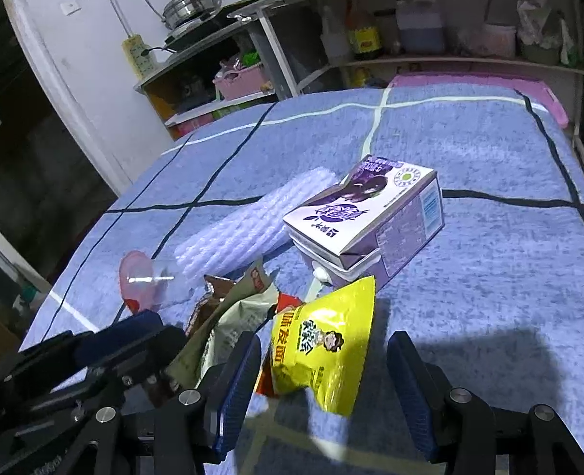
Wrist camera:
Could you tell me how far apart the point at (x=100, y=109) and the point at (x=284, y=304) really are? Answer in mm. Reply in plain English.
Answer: About 1362 mm.
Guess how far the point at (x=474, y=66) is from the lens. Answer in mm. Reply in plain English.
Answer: Roughly 748 mm.
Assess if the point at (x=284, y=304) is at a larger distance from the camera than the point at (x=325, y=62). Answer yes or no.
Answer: No.
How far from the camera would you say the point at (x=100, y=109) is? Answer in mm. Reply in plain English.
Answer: Around 1015 mm.
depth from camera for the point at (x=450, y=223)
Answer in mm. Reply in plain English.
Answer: That's 152 mm.
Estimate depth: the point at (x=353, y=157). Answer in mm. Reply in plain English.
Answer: That's 236 mm.
